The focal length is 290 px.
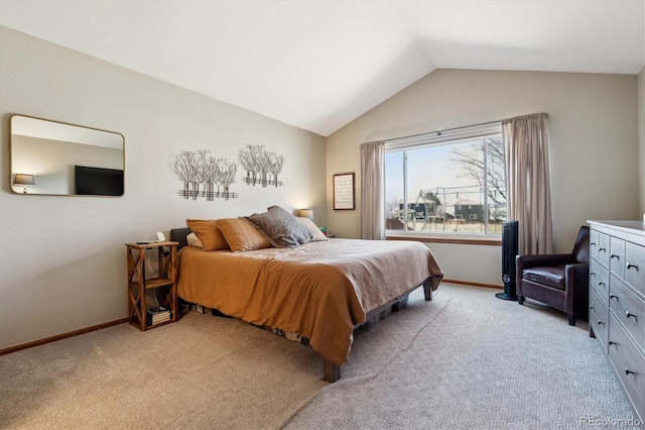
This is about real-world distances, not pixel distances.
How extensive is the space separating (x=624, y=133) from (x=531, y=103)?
972 mm

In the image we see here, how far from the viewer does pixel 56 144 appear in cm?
251

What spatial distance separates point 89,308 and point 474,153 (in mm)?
4969

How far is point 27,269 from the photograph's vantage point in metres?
2.37

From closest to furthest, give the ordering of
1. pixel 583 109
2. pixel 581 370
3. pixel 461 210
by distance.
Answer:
1. pixel 581 370
2. pixel 583 109
3. pixel 461 210

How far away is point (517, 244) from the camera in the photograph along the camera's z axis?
3.53 metres

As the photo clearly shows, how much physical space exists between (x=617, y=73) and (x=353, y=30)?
2.90m

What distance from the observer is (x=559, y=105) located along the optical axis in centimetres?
350

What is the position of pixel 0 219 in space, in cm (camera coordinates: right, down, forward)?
(-249, 4, 224)

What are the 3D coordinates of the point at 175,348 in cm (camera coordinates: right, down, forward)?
(-116, 106, 231)

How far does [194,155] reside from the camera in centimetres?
352

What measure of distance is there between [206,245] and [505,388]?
2.72 meters

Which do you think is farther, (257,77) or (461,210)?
(461,210)

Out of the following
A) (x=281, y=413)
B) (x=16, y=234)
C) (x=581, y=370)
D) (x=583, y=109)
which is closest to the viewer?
(x=281, y=413)

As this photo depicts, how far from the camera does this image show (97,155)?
9.00 ft

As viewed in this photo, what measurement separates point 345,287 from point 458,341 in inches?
46.5

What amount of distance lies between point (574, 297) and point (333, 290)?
2346mm

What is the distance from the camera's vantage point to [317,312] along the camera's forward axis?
1895 millimetres

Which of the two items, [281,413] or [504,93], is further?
[504,93]

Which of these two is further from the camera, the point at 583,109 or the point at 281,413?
the point at 583,109

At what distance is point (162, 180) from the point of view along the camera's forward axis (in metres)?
3.24

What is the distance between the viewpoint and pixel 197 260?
290cm

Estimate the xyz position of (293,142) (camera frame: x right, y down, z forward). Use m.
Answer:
(-0.49, -1.22, 4.92)
